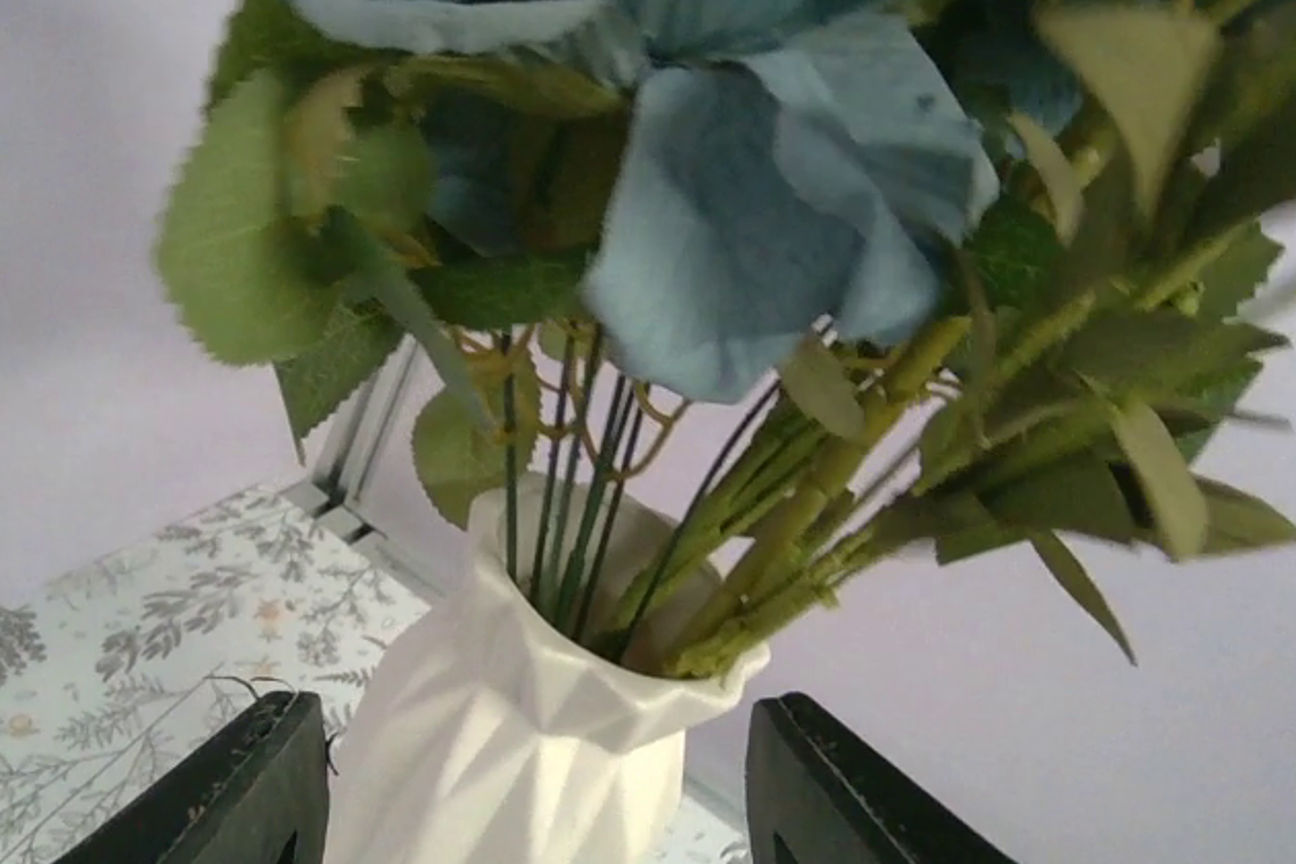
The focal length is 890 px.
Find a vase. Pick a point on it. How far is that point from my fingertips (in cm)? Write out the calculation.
Where the fingertips would meet: at (541, 741), depth ≈ 9.5 cm
Vase: at (513, 753), depth ≈ 18.2 cm
Forward = object depth - fingertip depth = 18.2 - 9.5 = 8.7 cm
Right of the fingertips ≈ -0.4 cm
Down from the fingertips ≈ 3.4 cm
Distance = √(forward² + right² + down²) = √(8.7² + (-0.4)² + 3.4²) = 9.3 cm
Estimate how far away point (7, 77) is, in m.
0.283
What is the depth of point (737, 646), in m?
0.171
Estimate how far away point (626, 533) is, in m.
0.178
